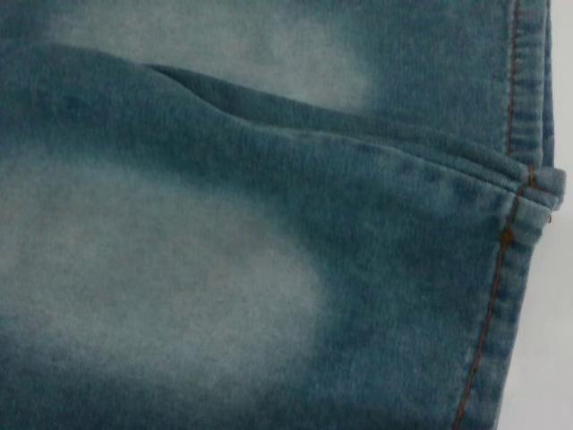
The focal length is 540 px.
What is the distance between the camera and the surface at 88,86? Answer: 0.258 m
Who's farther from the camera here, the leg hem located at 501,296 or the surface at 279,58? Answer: The surface at 279,58
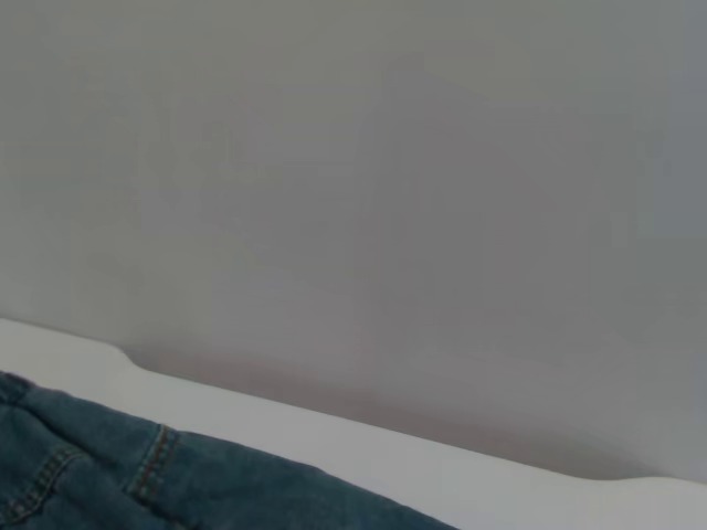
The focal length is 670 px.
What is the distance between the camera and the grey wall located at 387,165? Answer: 0.397 m
